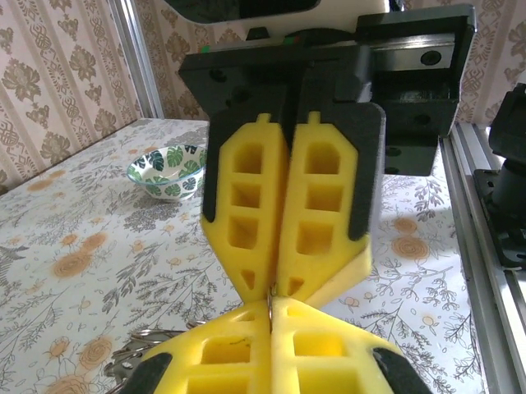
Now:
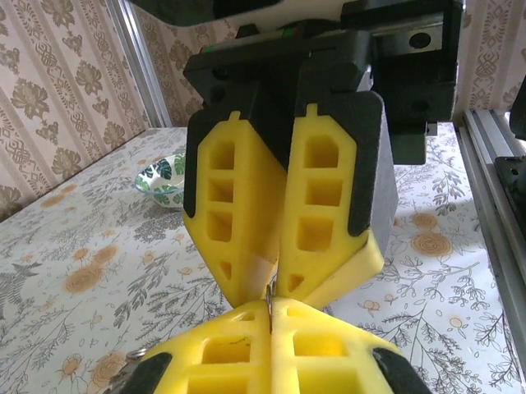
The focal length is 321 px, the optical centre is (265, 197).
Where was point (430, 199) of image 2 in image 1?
[411, 205]
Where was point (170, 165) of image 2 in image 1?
[163, 157]
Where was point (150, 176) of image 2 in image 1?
[143, 166]
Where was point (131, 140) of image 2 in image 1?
[122, 129]
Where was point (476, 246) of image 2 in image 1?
[451, 251]
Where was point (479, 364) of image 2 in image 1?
[446, 358]
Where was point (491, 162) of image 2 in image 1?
[470, 173]
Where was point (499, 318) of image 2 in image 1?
[466, 318]
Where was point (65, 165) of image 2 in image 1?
[54, 150]
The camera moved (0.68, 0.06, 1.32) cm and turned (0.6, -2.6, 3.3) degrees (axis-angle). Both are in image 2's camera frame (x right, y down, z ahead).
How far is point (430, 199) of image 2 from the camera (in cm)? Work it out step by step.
Match in image 1: (411, 205)
Lens distortion: small
Corrected for the turn = (411, 205) rotated by (-0.6, 2.6, -3.3) degrees = (429, 200)
Parallax in x = 429 - 430 = -1 px, too small to triangulate
Depth: about 40.5 cm
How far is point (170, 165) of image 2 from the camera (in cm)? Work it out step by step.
Match in image 1: (163, 157)
Lens distortion: small
Corrected for the turn = (163, 157) rotated by (-0.6, 2.6, -3.3) degrees = (177, 166)
Parallax in x = 177 - 170 = 7 px, too small to triangulate
Depth: about 51.4 cm
